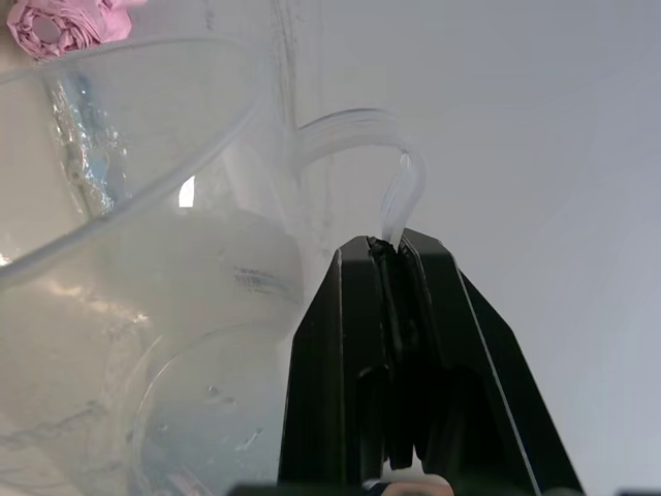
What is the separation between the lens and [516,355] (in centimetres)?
6.1

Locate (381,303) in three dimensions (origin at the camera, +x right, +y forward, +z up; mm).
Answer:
(8, 65, -9)

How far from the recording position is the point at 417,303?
2.63 inches

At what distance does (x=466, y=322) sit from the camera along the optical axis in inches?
2.45

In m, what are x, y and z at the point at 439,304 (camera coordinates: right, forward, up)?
(0.017, 0.064, -0.009)

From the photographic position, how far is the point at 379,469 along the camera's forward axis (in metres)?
0.066

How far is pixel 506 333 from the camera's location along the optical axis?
6.3cm

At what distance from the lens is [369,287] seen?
2.60 inches

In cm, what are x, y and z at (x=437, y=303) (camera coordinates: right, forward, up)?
(1.7, 6.4, -0.9)

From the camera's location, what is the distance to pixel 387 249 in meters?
0.079

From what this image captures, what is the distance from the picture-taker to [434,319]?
0.205 ft

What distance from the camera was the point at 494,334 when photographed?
0.062 metres
